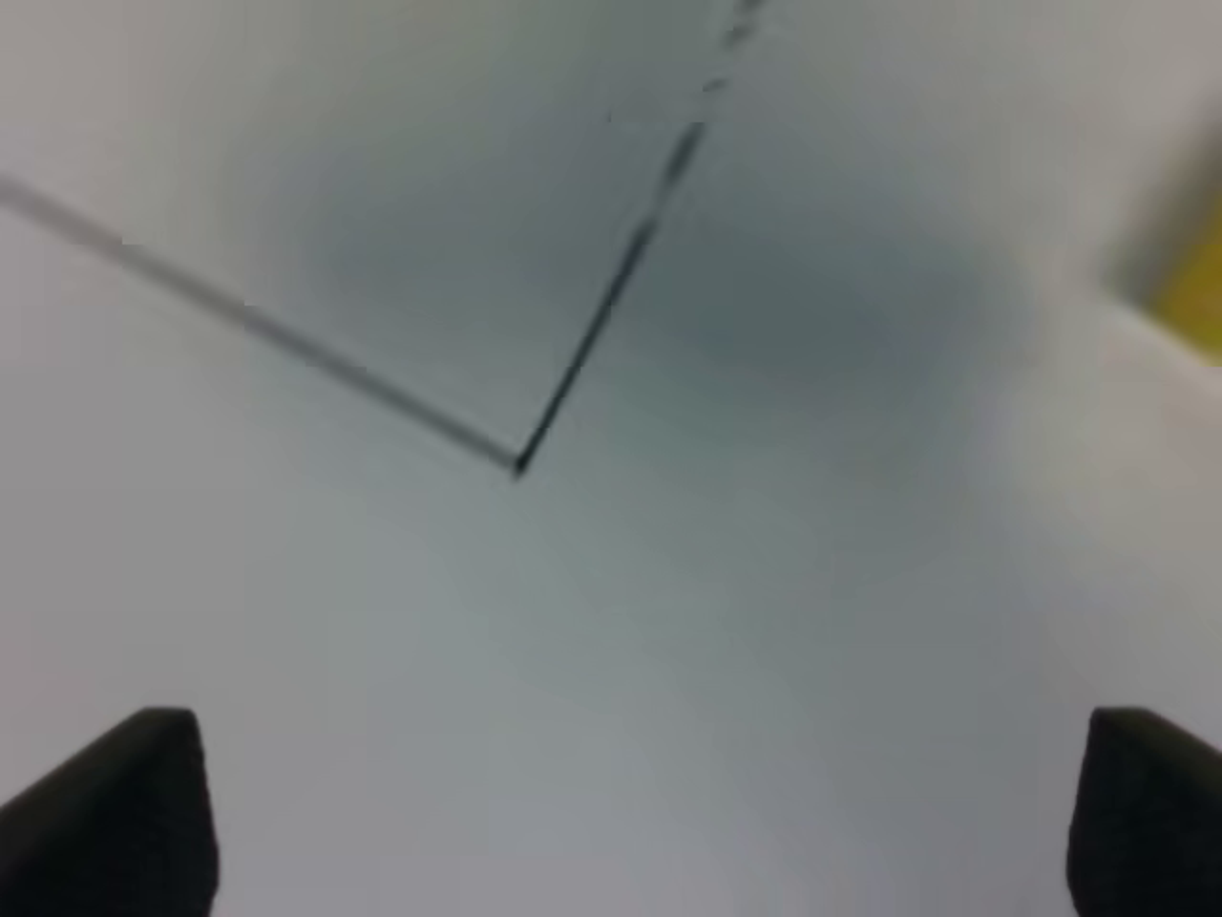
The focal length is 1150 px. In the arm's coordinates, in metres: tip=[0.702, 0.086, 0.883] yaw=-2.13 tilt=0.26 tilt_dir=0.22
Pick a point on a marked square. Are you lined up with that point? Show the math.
Marked square: at (520, 467)
Going straight down, the gripper lands at: (734, 504)
Gap right in the picture ≈ -0.042 m
Gap up in the picture ≈ 0.005 m
Picture right, in the arm's axes = (cos(yaw), sin(yaw)) = (cos(-2.13), sin(-2.13)) = (-0.531, -0.848)
Picture up, in the arm's axes = (-sin(yaw), cos(yaw)) = (0.848, -0.531)
Move = gap right × picture right + gap up × picture up = -0.042 × (-0.531, -0.848) + 0.005 × (0.848, -0.531) = (0.027, 0.033) m
Goal = tip + move = (0.702, 0.086) + (0.027, 0.033) = (0.729, 0.119) m
Length of the move = √(0.027² + 0.033²) = 0.043 m
Lined up (within 0.02 m)? 0.043 ≥ 0.02, so no
